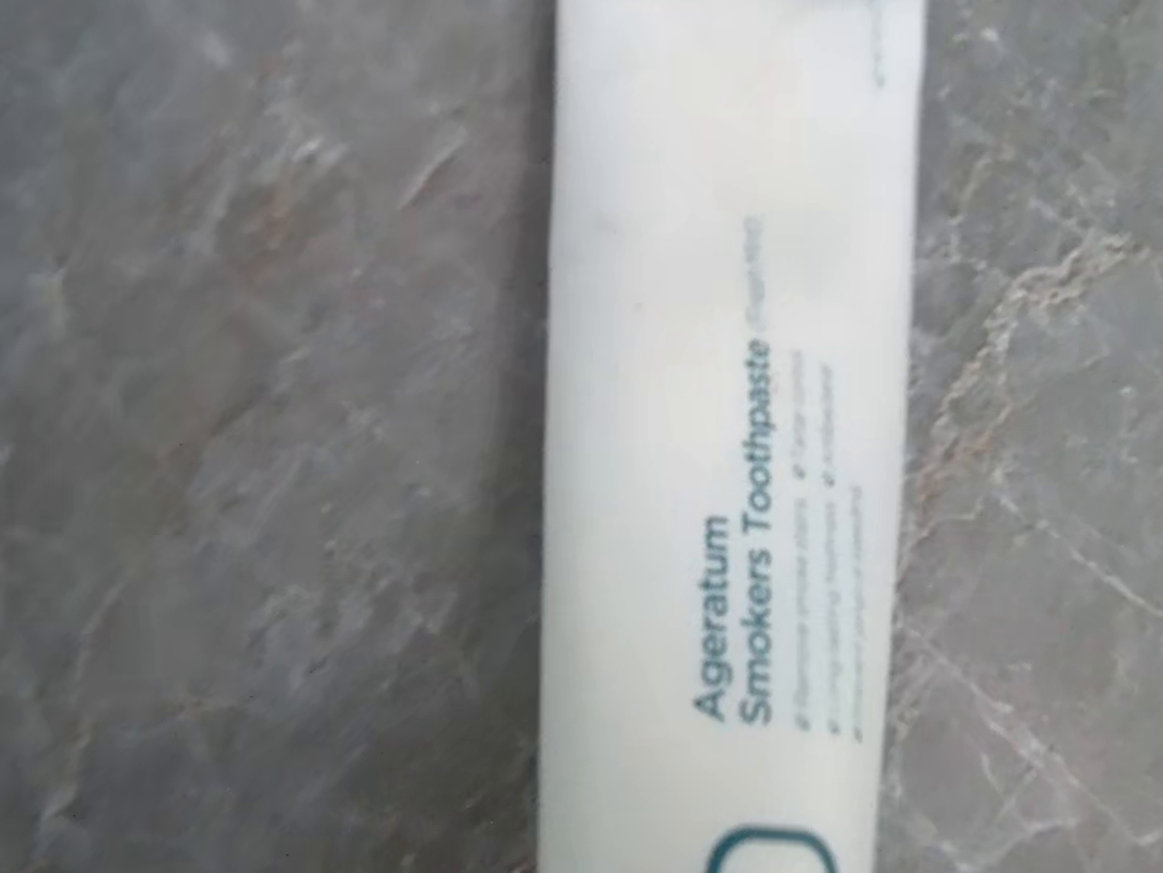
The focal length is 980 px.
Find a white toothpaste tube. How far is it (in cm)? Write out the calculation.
Position in the image: (721, 456)
Endpoints: (541, 640), (890, 650)
Apparent size = sqrt((890 - 541)^2 + (650 - 640)^2) = 349 px
Actual size ≈ 3.5 cm
Distance = focal length * actual size / apparent size = 980 * 3.5 / 349 = 9.8 cm
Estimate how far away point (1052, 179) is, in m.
0.125
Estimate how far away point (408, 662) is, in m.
0.095
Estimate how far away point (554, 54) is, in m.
0.110
